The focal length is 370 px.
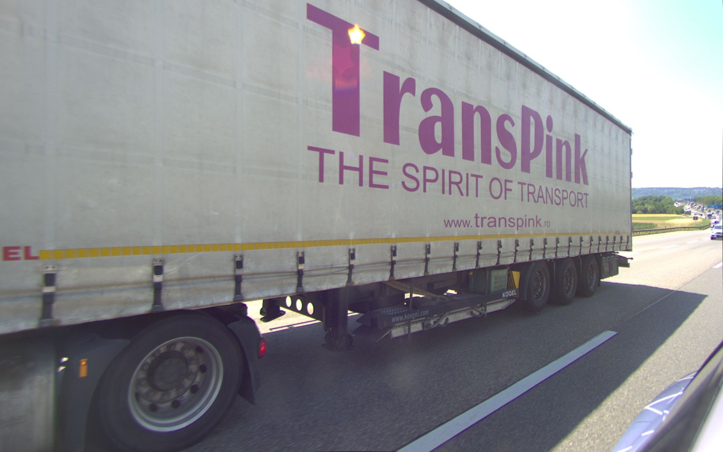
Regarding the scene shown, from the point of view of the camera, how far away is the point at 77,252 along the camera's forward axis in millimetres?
2103

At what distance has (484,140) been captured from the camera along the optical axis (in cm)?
502

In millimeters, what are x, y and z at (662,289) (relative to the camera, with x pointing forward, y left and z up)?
(8575, -7011, -1490)

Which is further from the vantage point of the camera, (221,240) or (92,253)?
(221,240)

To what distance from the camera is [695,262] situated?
14.4 m

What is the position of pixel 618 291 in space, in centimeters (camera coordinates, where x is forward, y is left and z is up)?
(832, -583, -150)

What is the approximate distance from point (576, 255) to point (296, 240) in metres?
6.96

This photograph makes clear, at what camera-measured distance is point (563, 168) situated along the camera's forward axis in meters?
6.83

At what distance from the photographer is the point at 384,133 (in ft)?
12.4

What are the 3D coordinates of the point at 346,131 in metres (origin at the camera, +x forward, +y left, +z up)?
(3.42, 0.10, 0.79)

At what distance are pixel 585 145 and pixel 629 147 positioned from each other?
3214 mm

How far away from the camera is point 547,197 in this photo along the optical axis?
635 cm

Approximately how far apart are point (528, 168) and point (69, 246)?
5.81 m

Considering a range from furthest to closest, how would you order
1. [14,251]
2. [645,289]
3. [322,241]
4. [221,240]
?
1. [645,289]
2. [322,241]
3. [221,240]
4. [14,251]

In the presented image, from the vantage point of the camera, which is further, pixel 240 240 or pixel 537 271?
pixel 537 271

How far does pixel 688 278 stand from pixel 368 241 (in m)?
11.5

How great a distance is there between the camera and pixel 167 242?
241 cm

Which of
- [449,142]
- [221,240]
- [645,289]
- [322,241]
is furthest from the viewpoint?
[645,289]

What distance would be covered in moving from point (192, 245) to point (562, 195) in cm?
642

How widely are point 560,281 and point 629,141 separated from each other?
5310 millimetres

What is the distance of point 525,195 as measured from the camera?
5.76m

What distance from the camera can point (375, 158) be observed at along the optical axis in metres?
3.67

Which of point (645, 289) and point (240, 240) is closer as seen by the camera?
point (240, 240)
